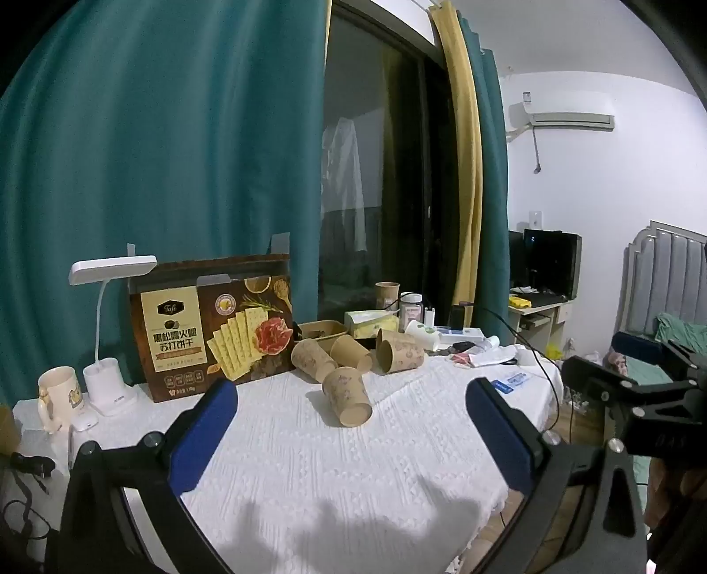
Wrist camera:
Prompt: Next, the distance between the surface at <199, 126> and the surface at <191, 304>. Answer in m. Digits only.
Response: 0.401

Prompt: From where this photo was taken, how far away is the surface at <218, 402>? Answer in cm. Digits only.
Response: 8.9

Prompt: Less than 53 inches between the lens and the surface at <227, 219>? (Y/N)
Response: Y.

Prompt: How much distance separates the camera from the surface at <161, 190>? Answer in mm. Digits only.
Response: 435

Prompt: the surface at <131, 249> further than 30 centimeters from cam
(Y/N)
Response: Y.

